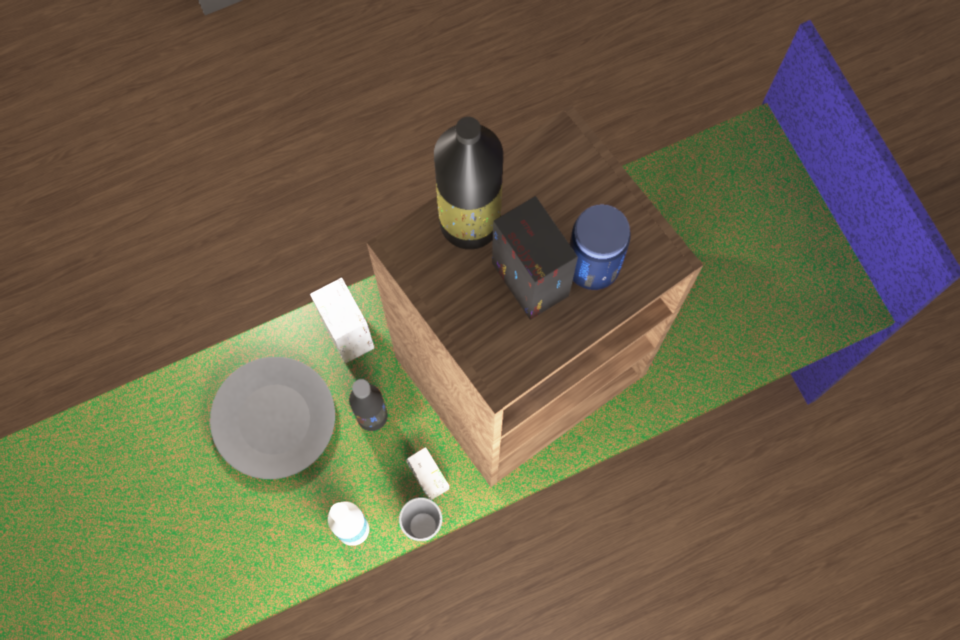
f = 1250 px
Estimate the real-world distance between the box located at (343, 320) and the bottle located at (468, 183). about 0.75 metres
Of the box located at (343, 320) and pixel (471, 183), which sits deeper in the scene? the box located at (343, 320)
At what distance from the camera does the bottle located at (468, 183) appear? about 1.56 metres
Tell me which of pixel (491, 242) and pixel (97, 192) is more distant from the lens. pixel (97, 192)
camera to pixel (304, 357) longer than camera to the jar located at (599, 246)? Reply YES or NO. YES
